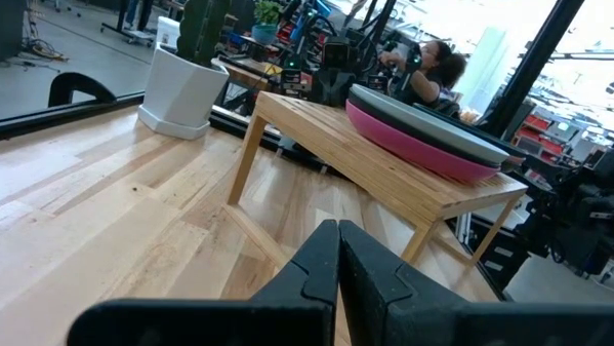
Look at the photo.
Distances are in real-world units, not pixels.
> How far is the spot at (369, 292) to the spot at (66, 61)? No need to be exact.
Just about 438 cm.
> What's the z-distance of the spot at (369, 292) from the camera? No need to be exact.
I'd say 7 cm.
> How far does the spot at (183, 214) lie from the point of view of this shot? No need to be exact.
Depth: 42 cm.
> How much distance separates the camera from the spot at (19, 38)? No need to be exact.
The spot at (19, 38) sits about 317 cm away.
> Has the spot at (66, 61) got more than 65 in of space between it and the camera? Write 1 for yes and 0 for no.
1
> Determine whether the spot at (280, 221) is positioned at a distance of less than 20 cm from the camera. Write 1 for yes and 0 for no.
0
